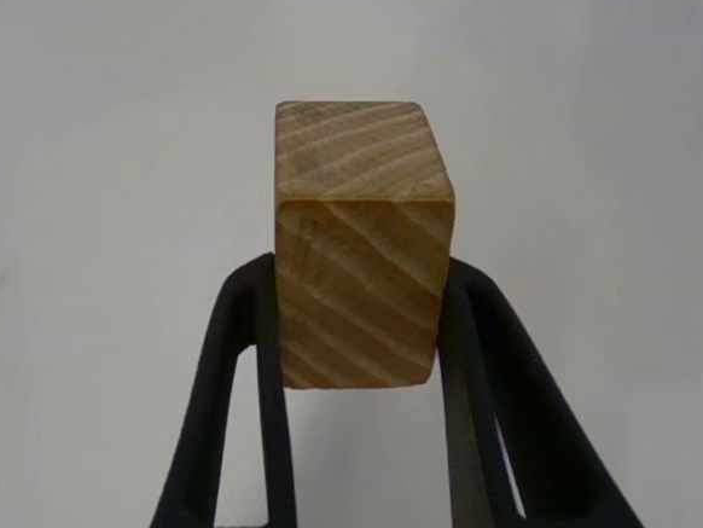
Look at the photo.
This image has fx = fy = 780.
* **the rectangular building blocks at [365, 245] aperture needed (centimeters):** 2.6
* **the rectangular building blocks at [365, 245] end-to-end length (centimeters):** 4.7
